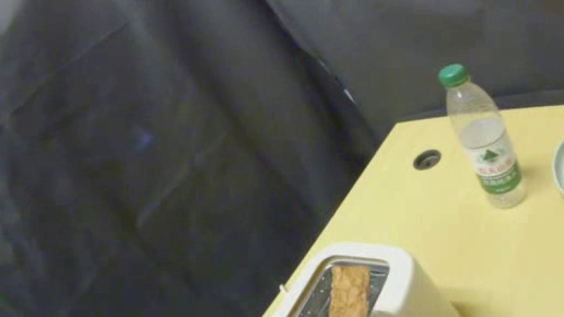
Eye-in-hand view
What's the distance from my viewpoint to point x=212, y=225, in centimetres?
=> It's roughly 75.1 cm from the lens.
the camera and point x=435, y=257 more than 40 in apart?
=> no
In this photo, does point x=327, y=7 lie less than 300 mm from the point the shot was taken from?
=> no
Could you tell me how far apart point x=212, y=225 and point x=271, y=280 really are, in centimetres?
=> 20.6 cm
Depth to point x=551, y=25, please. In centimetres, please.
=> It's 45.1 cm away.
